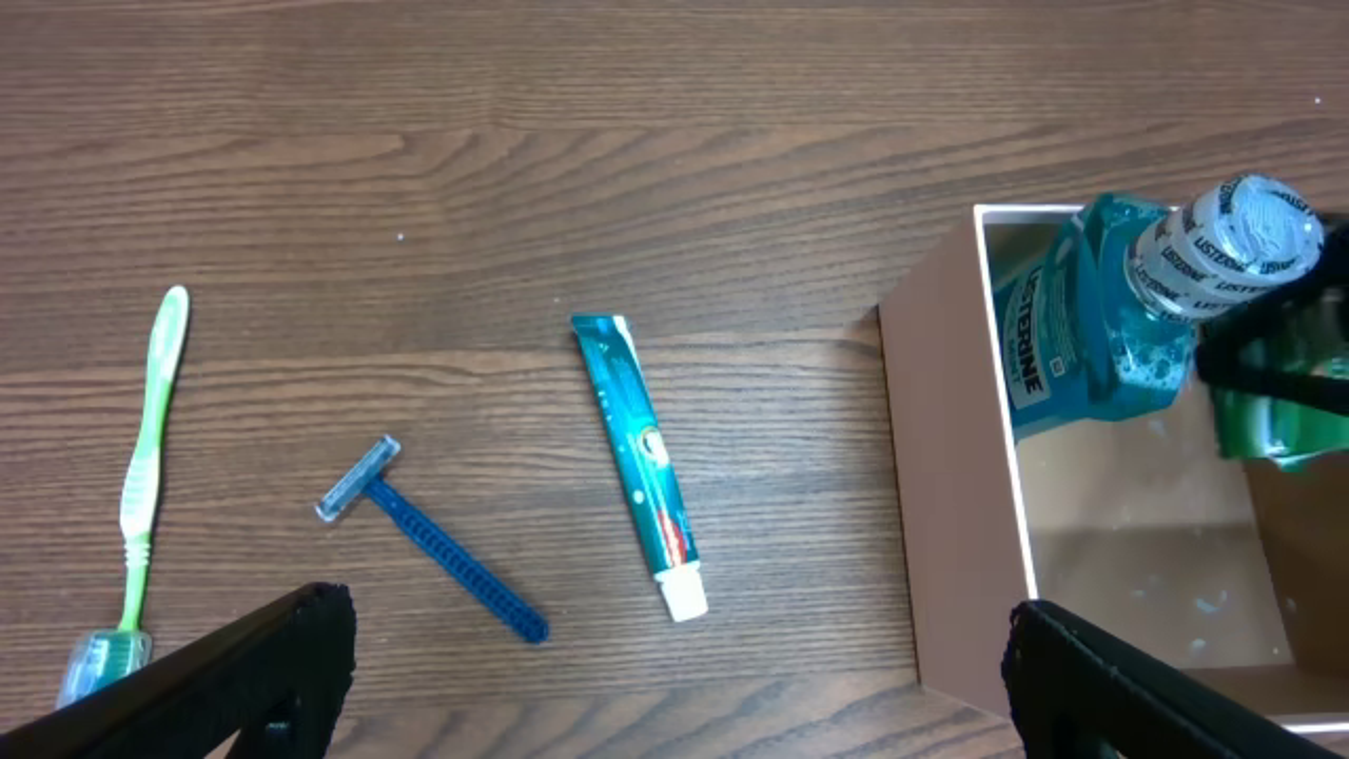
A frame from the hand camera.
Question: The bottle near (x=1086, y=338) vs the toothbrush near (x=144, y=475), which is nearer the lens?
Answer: bottle

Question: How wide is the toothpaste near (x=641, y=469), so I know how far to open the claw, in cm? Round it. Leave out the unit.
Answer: 2

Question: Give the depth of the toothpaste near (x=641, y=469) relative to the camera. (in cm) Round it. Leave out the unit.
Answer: 30

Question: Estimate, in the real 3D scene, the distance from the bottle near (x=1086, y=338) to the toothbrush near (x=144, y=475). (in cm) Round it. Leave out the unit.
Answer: 38

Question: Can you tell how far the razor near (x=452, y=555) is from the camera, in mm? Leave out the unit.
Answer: 299

